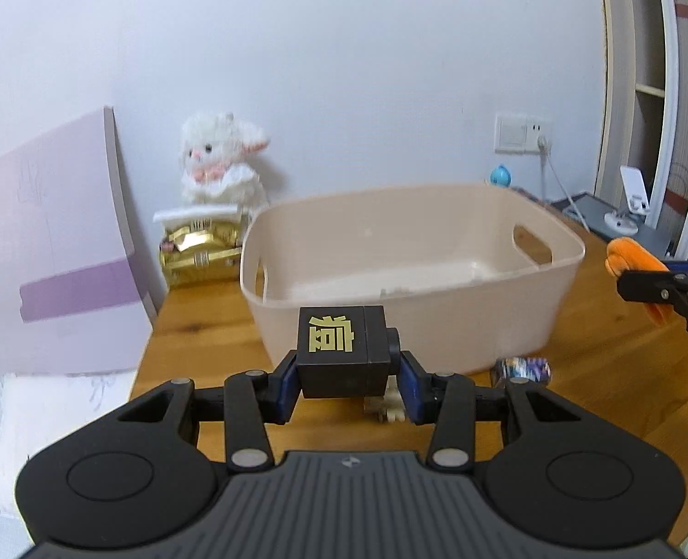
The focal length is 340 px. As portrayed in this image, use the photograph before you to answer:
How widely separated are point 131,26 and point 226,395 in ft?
2.294

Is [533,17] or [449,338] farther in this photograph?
[533,17]

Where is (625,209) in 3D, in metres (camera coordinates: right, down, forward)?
(0.696, -0.171, 0.620)

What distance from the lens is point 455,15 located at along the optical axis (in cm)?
51.0

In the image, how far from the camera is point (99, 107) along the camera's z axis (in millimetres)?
477

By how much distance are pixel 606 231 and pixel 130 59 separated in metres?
1.050

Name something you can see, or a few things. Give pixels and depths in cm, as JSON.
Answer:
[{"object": "beige bin", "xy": [409, 271], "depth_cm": 44.1}, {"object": "black cube", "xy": [342, 349], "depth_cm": 13.5}]

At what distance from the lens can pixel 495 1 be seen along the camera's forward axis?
492 mm

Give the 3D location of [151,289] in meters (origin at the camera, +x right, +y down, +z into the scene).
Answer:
(-0.427, 0.023, 0.675)

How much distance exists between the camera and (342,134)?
620 millimetres

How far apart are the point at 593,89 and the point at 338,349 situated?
0.983 meters

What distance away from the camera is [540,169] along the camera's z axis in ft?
2.391

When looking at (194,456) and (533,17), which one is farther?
(533,17)

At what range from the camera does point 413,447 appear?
0.798ft

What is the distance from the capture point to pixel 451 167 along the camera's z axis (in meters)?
0.693

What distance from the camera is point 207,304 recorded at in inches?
16.83

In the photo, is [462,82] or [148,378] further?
[462,82]

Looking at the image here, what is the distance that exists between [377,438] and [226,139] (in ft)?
1.561
